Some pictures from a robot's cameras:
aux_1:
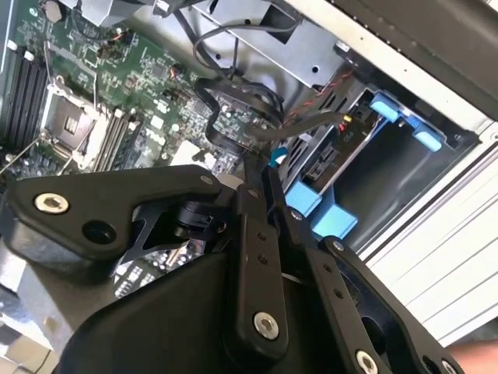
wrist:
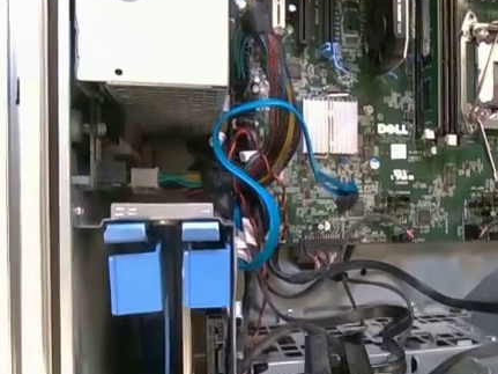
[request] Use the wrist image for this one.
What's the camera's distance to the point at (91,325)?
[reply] 234 mm
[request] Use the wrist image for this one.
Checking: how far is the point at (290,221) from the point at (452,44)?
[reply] 196 mm
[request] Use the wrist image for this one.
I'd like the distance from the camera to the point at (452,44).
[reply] 363 mm
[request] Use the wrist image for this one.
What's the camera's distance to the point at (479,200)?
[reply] 371 mm
